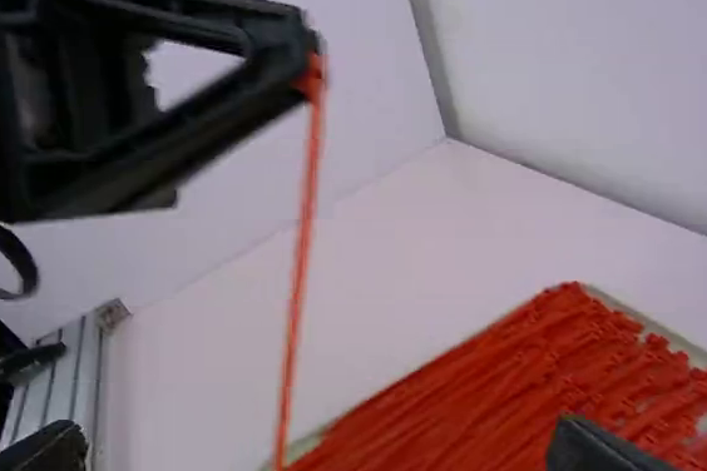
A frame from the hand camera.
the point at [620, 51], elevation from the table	16cm
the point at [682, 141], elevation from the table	8cm
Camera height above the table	38cm
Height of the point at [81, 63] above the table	37cm
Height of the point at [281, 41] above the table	36cm
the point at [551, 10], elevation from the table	20cm
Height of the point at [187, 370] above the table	0cm
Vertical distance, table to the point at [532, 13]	20cm
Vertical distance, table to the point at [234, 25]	36cm
